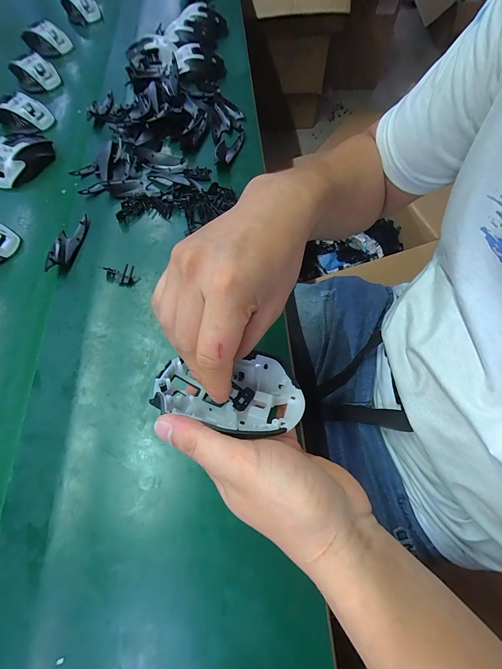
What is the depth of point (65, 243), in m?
0.38
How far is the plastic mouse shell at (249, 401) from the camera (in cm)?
22.6
